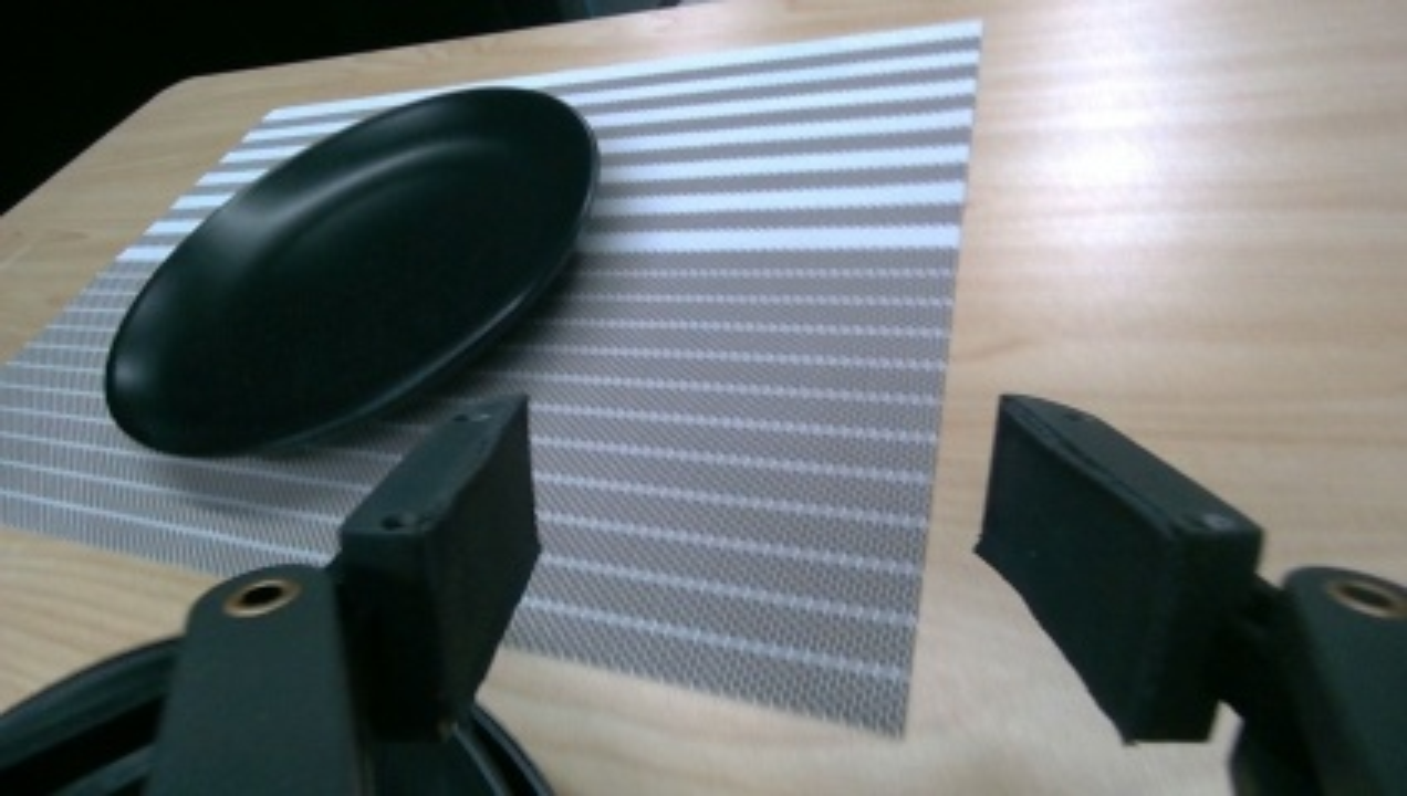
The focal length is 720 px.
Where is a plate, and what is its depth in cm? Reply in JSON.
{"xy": [373, 260], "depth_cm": 31.7}
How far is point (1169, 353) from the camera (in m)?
0.191
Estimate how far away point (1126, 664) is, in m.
0.075
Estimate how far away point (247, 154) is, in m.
0.450
